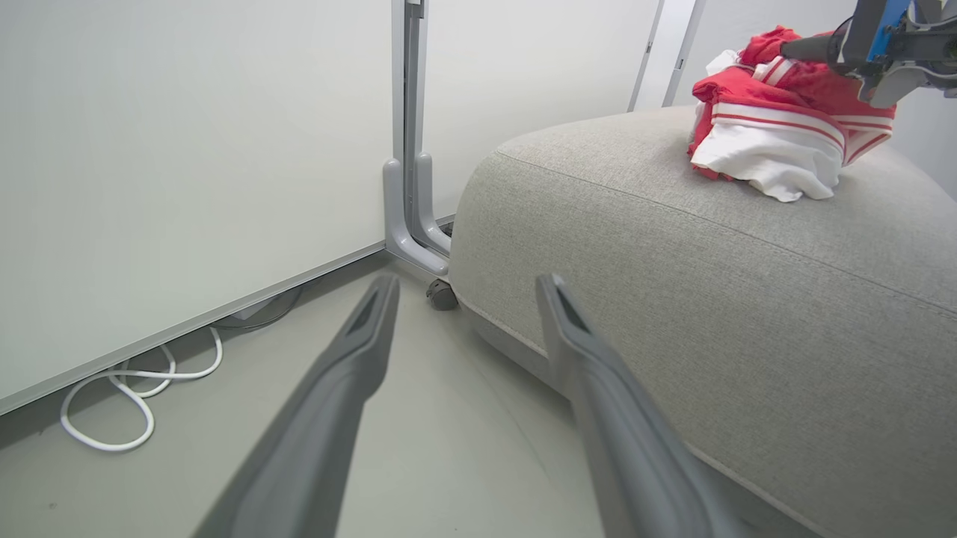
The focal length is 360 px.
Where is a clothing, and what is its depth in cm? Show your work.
Pixel: (786, 125)
Edge pixels: (708, 72), (839, 171)
Span in pixels = √((839 - 708)² + (171 - 72)²) = 164 px
Physical span ≈ 14.7 cm
Distance from the camera = focal length · physical span / span in pixels = 360 · 14.7 / 164 = 32.3 cm
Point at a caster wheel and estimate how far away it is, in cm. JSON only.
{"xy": [439, 294], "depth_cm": 68.6}
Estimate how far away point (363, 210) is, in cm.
66.6
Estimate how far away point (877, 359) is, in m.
0.243
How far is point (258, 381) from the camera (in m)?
0.521
